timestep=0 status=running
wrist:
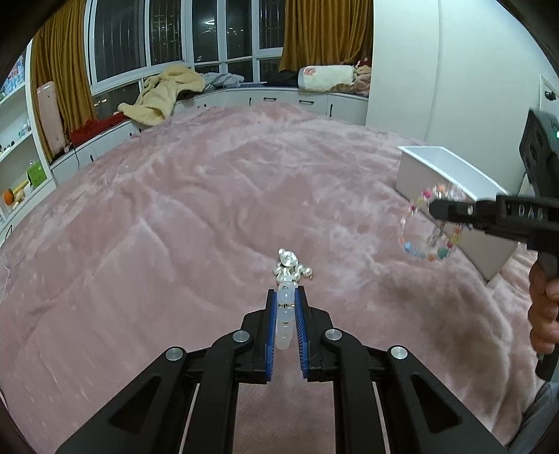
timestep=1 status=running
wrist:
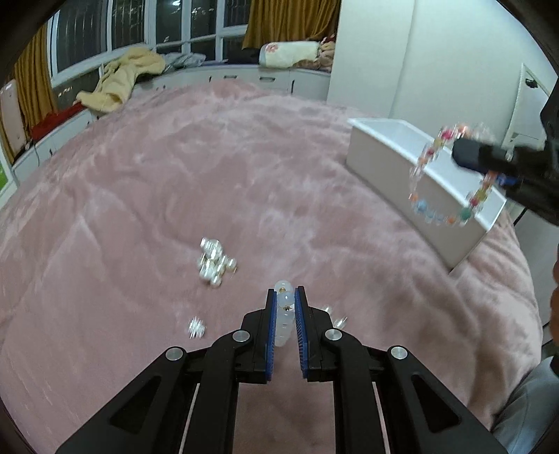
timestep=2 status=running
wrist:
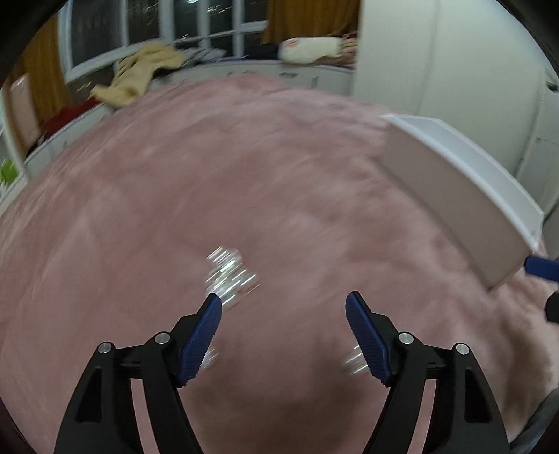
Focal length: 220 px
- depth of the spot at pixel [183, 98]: 41.4 cm.
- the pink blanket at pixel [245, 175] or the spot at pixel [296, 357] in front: The spot at pixel [296, 357].
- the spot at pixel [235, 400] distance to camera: 13.3 cm.
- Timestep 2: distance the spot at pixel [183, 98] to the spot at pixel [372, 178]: 48.3 cm.
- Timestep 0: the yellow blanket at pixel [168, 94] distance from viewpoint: 129.7 cm.
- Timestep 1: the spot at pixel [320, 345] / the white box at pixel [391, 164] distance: 30.5 cm.
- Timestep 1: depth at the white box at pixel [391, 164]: 28.5 cm.
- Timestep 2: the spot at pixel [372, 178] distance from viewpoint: 29.6 cm.
